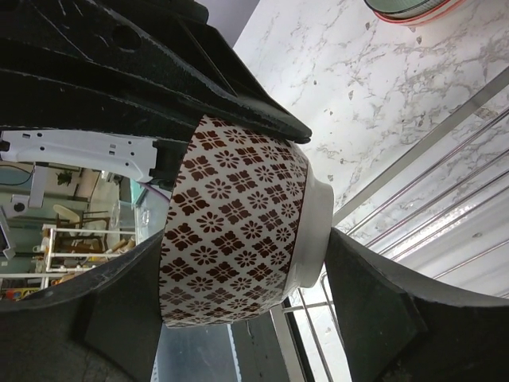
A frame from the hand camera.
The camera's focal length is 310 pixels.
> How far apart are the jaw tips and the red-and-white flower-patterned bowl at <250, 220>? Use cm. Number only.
3.7
